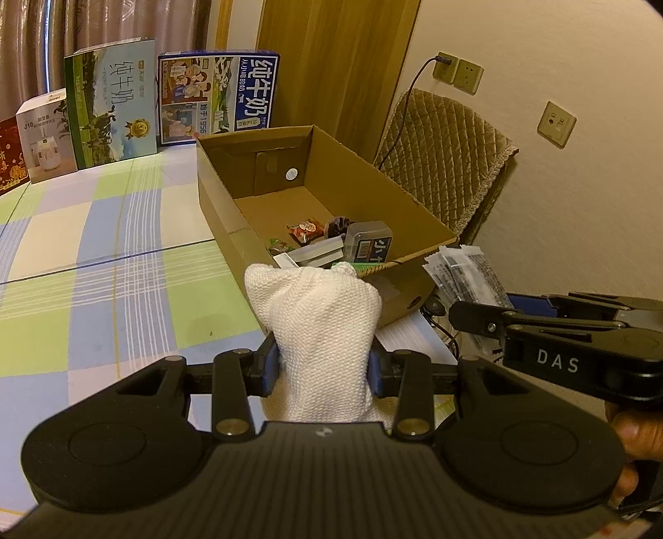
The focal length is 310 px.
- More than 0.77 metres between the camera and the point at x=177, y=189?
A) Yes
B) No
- B)
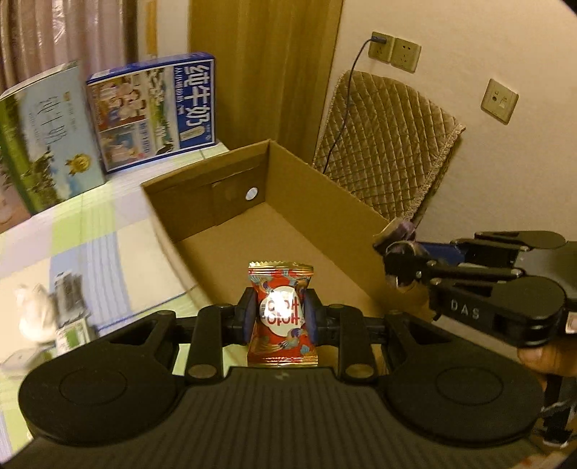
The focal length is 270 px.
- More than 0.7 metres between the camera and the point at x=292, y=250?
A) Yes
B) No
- B)
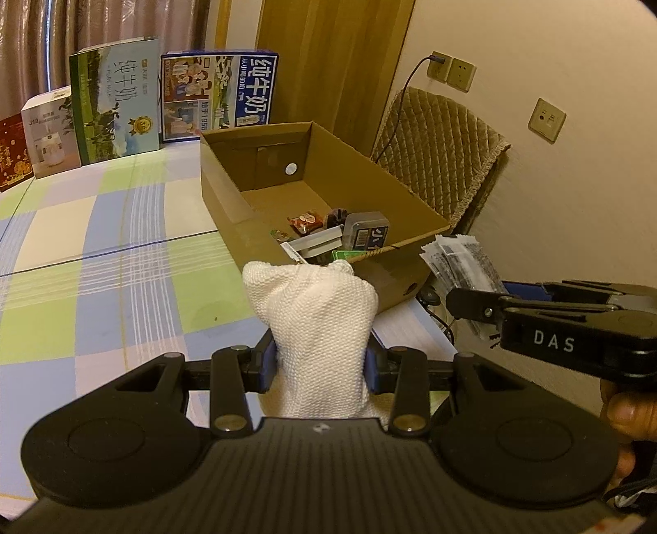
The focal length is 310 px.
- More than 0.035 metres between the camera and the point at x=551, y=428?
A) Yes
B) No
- A)
